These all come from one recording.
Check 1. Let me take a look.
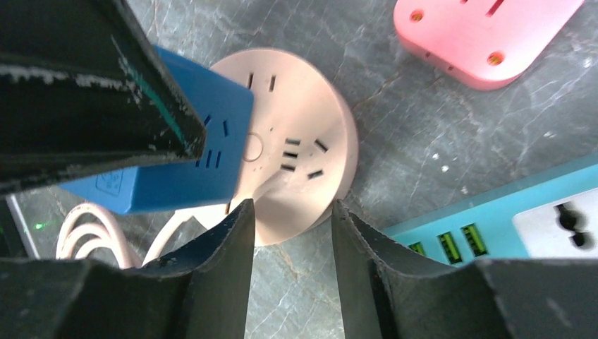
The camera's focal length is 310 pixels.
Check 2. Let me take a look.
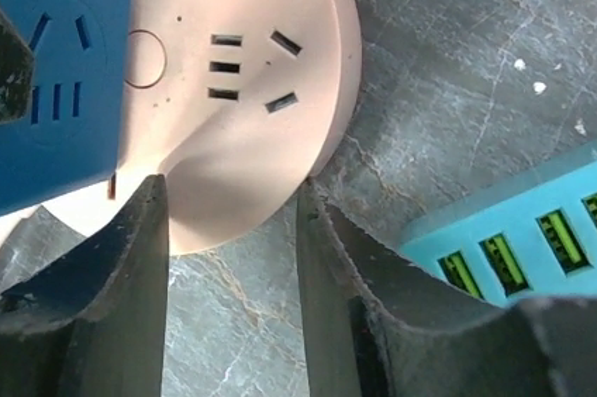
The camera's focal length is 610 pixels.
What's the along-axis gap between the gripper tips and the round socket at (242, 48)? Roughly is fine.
2 centimetres.
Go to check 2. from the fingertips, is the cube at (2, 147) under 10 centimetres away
Yes.
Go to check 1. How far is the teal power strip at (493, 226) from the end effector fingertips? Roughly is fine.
8 centimetres.
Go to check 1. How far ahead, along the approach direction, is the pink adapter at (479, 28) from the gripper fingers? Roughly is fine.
5 centimetres.
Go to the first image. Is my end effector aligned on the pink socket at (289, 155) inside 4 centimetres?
Yes.
